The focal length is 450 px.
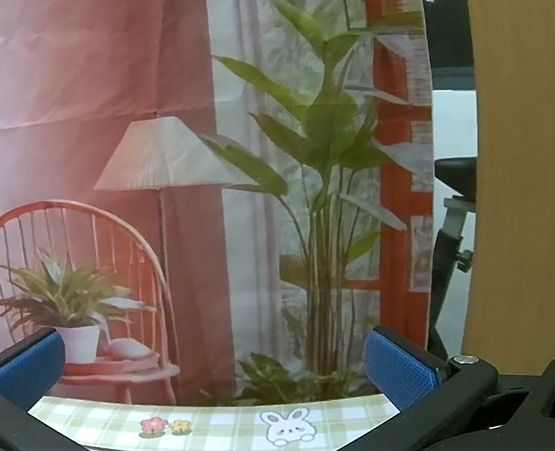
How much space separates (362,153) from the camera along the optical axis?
794mm

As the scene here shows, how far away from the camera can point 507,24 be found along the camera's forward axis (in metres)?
0.556

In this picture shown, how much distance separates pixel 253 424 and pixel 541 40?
682 mm

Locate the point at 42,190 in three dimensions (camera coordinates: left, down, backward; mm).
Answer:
(421, -63, -755)

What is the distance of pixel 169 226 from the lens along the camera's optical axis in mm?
794

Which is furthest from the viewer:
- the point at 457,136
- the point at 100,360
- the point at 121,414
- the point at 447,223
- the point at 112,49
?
the point at 457,136

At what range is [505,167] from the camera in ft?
2.008

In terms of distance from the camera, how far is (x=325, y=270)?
0.836 m

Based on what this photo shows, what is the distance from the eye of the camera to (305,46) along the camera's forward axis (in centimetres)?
74.4

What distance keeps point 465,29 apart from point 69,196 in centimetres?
119.5

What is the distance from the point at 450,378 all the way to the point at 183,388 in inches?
34.01

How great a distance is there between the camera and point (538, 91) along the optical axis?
54.5 cm

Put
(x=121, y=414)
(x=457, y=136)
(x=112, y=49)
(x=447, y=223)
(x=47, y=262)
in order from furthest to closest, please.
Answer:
(x=457, y=136) → (x=447, y=223) → (x=47, y=262) → (x=112, y=49) → (x=121, y=414)

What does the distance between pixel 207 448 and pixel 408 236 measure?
1.664 ft

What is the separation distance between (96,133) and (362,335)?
2.012 feet

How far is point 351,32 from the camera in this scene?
29.35 inches

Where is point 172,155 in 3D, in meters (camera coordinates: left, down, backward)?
(0.176, -0.119, -0.764)

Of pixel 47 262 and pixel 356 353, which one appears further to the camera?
pixel 356 353

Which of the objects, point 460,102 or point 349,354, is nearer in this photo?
point 349,354

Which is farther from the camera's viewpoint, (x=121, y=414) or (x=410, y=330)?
(x=410, y=330)

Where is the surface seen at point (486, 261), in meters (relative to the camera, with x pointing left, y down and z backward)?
(-0.326, 0.054, -0.663)

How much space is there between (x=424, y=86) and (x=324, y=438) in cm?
60.5

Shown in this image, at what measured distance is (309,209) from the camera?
2.653 feet
